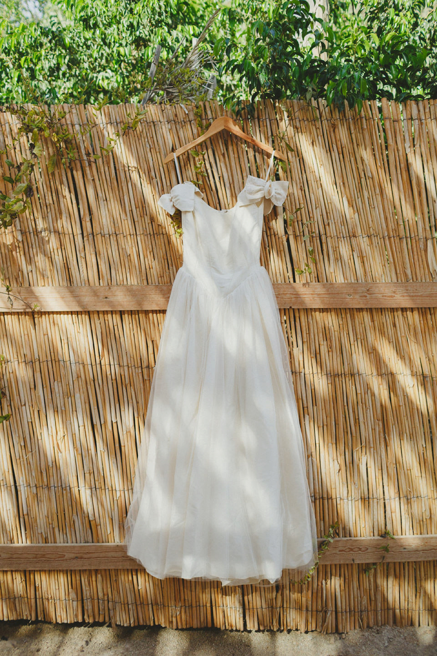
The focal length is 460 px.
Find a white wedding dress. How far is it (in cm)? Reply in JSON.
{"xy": [223, 413], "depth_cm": 155.9}
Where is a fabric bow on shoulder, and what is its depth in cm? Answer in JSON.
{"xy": [264, 192], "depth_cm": 165.9}
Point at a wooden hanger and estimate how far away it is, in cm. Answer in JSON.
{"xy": [217, 128], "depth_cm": 169.9}
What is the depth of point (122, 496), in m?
1.810
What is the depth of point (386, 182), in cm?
180.8
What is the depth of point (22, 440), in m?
1.833
